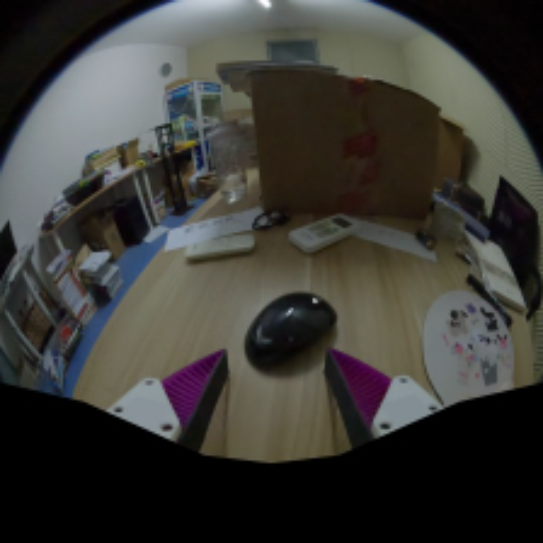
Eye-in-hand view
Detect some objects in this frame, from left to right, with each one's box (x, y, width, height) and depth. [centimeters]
1. cardboard box: [80, 213, 46, 46], 145.8 cm
2. cardboard box: [116, 138, 25, 29], 166.2 cm
3. white paper sheet: [165, 206, 97, 46], 42.1 cm
4. white remote control: [184, 235, 71, 24], 34.9 cm
5. clear plastic bottle: [208, 121, 39, 83], 42.5 cm
6. black computer mouse: [245, 293, 92, 75], 19.8 cm
7. cardboard box: [250, 70, 189, 148], 33.3 cm
8. white remote control: [288, 213, 68, 39], 34.3 cm
9. white paper sheet: [351, 218, 85, 44], 36.5 cm

